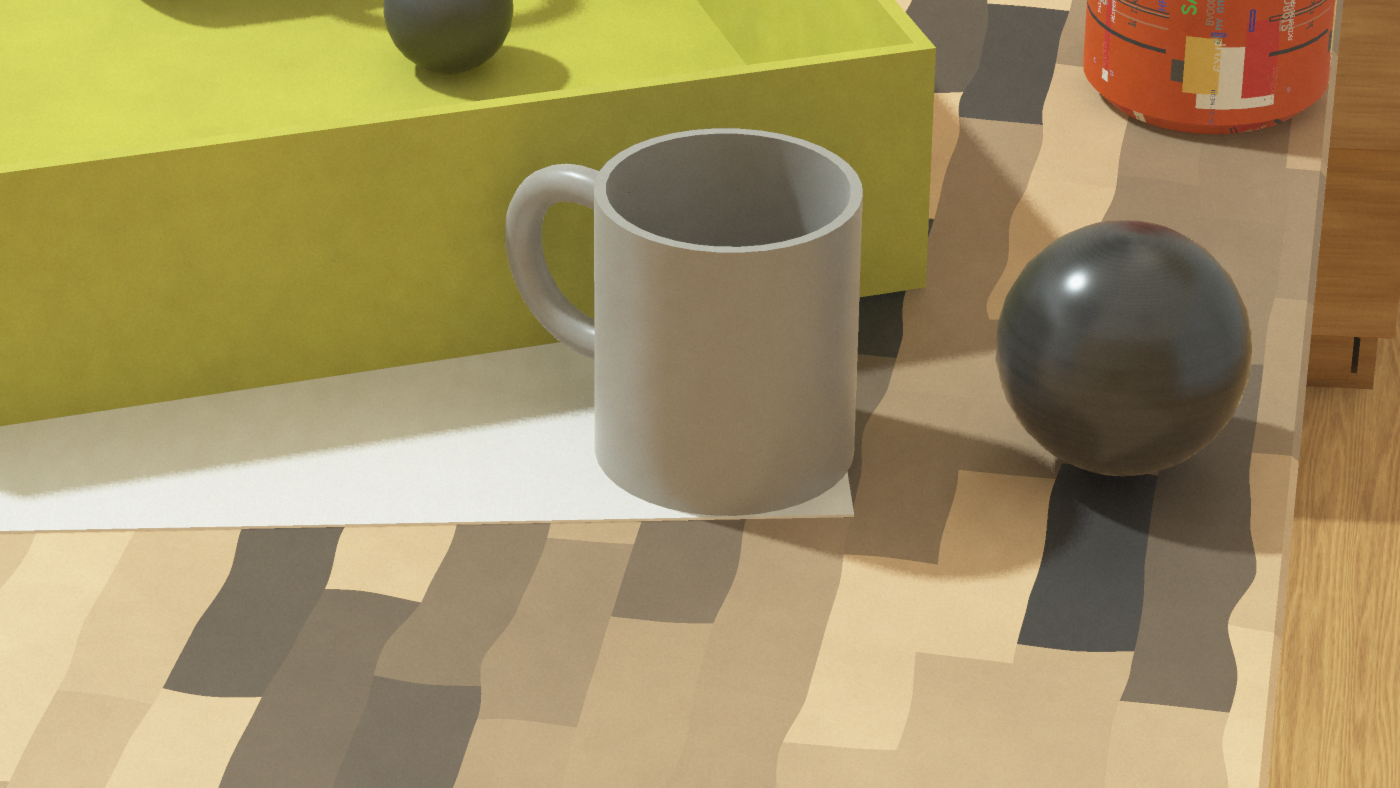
Distance of the mug at (711, 325) from the lens, in mm?

1067 millimetres

How long would a straight line from the mug at (711, 325) to the ball at (1123, 348) be, in mm?

105 millimetres

Work out how far the surface at (789, 227) is from the camera's viewpoint. In mm, please.

1122 millimetres

Depth estimate for the ball at (1123, 348), please. In mm, please.

1074 millimetres

How far is the surface at (890, 263) to the surface at (755, 65), in mm?

77 millimetres

For this image, is the camera closer to the surface at (962, 682) or not, when compared with the surface at (890, 263)?

Yes

